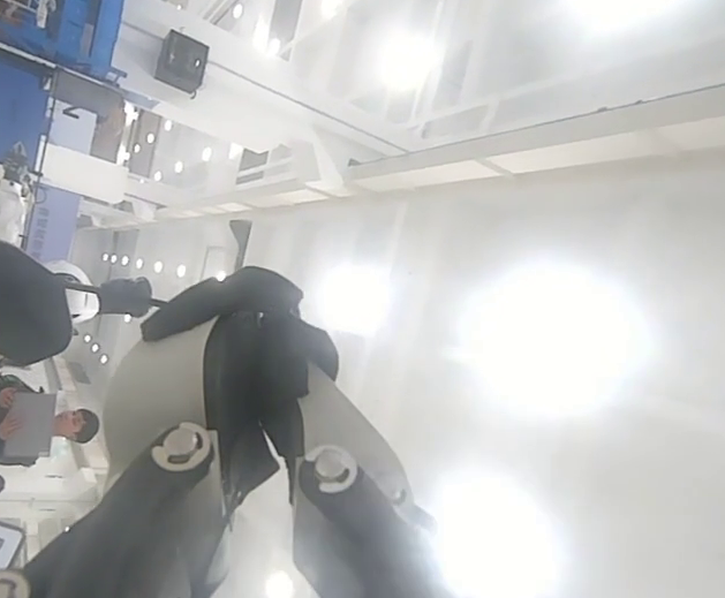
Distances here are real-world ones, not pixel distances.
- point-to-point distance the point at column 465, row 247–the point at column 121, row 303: 6.02 m
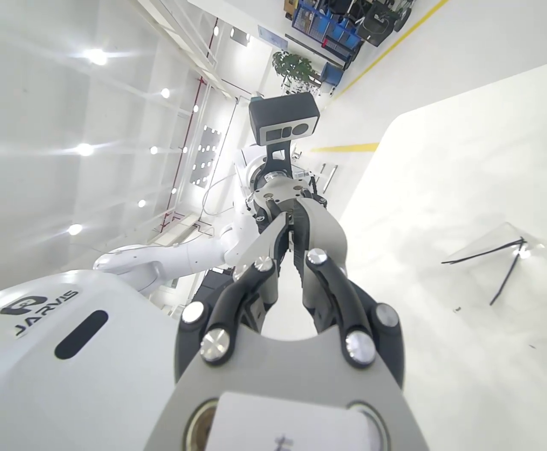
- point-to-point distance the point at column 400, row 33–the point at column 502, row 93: 3.45 m
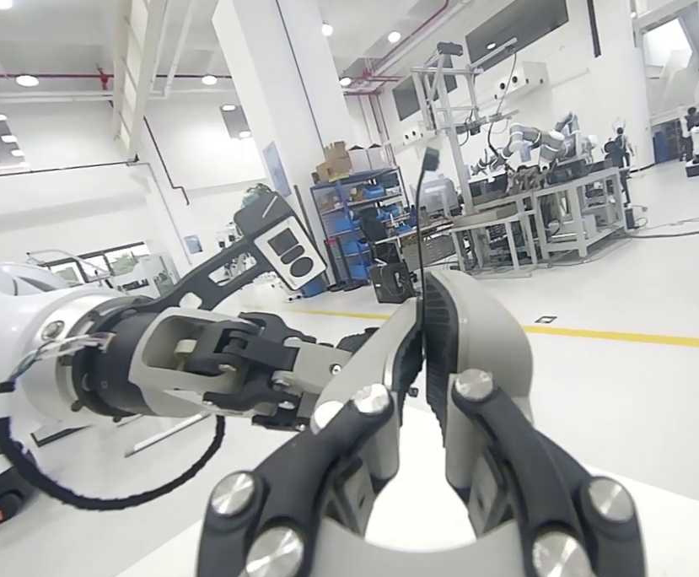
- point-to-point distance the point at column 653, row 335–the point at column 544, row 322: 0.72 m
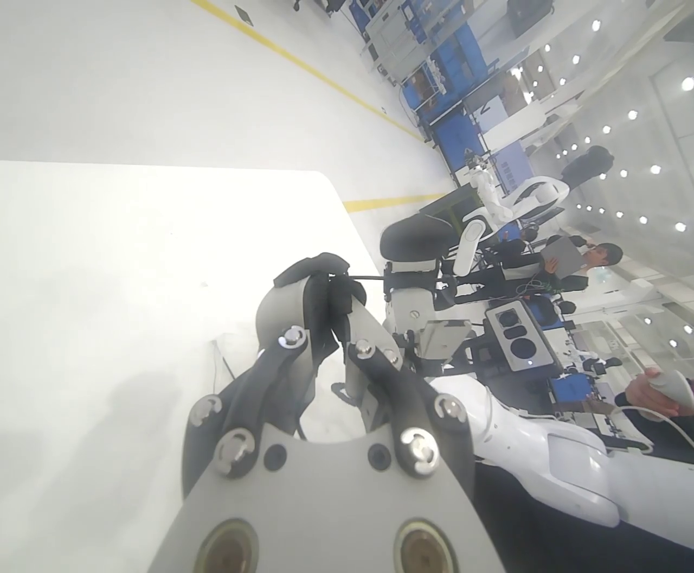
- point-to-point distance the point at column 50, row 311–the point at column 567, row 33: 8.22 m
